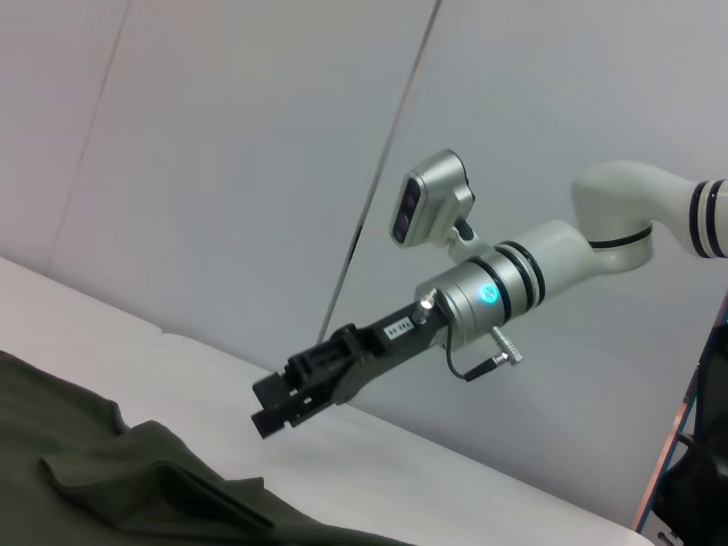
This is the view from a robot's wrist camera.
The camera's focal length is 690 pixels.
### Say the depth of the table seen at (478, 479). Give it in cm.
72.1 centimetres

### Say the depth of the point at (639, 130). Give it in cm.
75.7 centimetres

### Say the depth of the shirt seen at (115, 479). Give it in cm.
40.8 centimetres

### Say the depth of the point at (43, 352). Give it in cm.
64.5 centimetres

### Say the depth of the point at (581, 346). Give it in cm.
77.3 centimetres

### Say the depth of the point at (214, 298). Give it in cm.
87.8 centimetres

